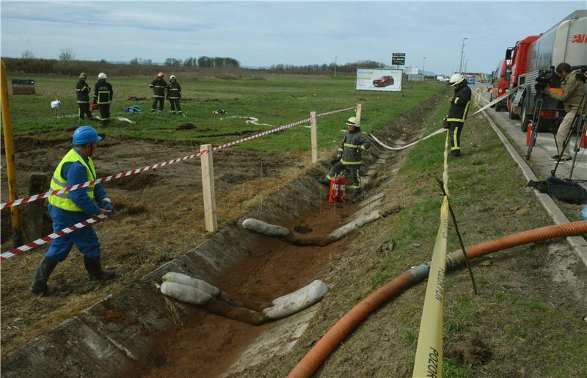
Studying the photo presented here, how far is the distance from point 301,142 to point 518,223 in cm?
990

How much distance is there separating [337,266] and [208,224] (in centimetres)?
219

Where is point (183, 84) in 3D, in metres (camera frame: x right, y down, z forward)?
(-11.63, -11.05, 47.12)

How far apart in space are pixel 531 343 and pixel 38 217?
6.44 meters

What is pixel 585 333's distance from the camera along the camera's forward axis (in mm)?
3588

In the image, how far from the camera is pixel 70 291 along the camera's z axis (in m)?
5.40

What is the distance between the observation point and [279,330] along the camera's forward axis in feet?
18.0

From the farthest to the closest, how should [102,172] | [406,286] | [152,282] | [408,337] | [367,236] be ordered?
[102,172]
[367,236]
[152,282]
[406,286]
[408,337]

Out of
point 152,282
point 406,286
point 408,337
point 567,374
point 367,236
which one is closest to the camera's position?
point 567,374

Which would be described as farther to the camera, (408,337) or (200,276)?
(200,276)

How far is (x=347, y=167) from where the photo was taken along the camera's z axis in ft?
34.0

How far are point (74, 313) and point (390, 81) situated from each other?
139 feet

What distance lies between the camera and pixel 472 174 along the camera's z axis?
9.27 meters

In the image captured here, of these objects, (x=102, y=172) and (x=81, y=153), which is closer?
(x=81, y=153)

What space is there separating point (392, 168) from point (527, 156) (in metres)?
4.28

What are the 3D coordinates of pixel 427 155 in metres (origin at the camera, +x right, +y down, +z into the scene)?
(3.78, -0.93, 12.55)

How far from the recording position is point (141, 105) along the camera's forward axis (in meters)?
24.2

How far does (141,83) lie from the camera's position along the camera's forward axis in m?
46.2

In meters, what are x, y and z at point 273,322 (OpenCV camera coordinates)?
(-0.26, 1.75, 5.82)

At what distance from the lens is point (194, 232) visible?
727 cm

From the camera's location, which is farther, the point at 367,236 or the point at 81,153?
the point at 367,236

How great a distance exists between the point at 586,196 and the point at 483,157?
13.6 feet

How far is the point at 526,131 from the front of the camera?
1525 centimetres
